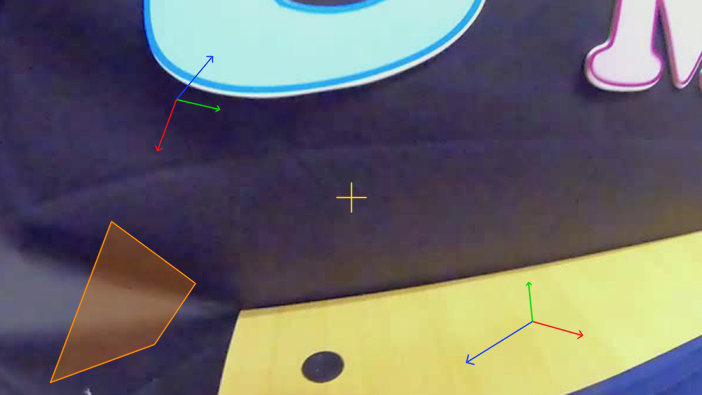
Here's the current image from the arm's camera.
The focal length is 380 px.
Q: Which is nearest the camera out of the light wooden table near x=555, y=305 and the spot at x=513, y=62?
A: the spot at x=513, y=62
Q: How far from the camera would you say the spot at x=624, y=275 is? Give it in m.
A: 0.439 m
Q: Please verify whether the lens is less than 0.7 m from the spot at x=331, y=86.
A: yes
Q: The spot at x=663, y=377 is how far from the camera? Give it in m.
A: 0.250 m
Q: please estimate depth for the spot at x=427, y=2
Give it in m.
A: 0.275 m
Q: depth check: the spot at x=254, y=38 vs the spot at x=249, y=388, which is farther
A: the spot at x=249, y=388
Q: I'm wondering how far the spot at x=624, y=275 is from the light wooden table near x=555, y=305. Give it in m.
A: 0.144 m
